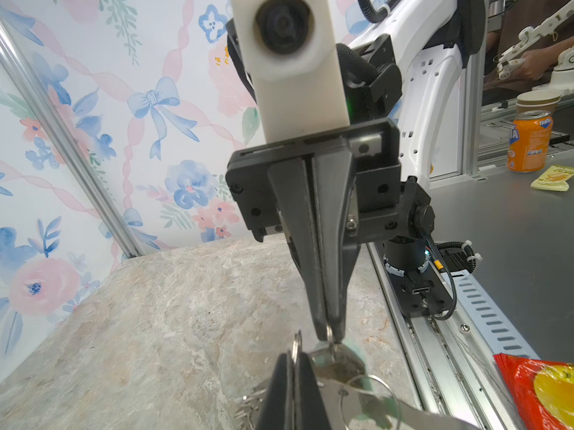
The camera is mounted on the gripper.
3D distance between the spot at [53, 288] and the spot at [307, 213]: 764 mm
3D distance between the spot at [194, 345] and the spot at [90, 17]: 678 mm
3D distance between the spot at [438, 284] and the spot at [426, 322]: 61 mm
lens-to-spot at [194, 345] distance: 408 mm
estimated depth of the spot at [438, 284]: 360 mm
